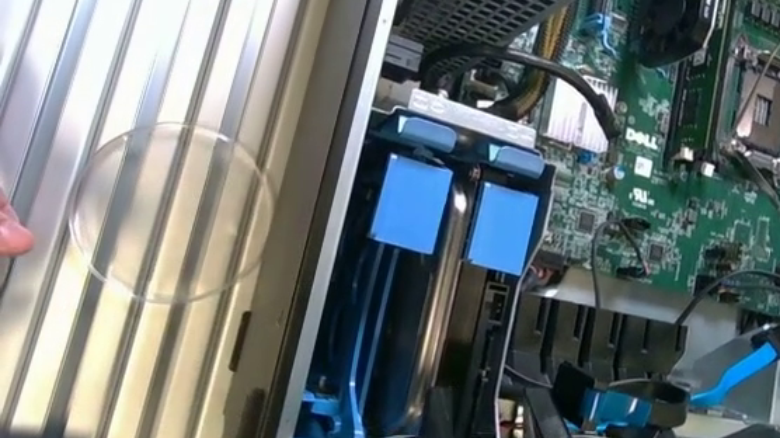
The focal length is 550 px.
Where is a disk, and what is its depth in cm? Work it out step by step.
Location: (171, 214)
Edges: (171, 124), (171, 302)
Size in pixels = 302 − 124 = 178 px
True size ≈ 9.3 cm
Distance = focal length × true size / size in pixels = 550 × 9.3 / 178 = 28.7 cm
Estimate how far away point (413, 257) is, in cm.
18.4
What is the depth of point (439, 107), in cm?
16.9
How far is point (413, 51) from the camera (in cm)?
18.2
